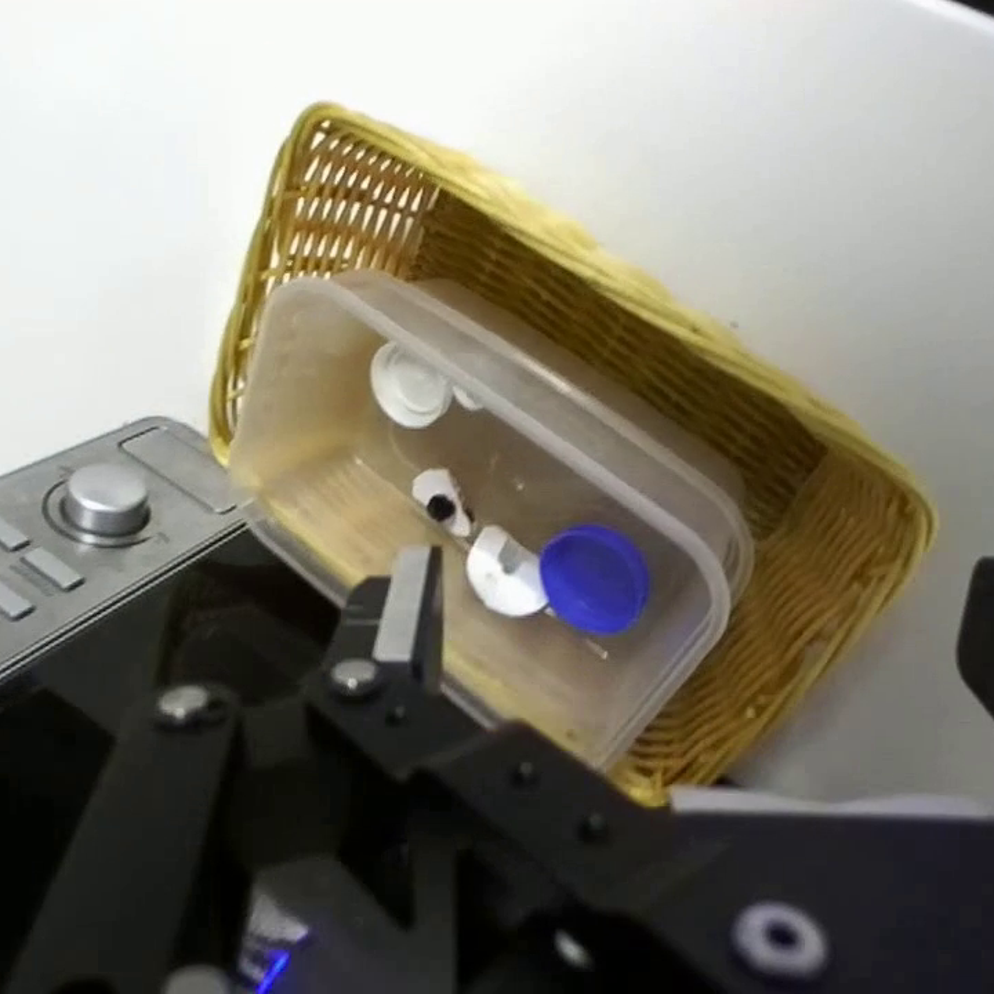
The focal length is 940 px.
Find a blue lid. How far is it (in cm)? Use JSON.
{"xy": [590, 561], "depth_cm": 33.9}
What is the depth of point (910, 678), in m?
0.362
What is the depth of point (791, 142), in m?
0.316
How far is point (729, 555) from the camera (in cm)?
28.2
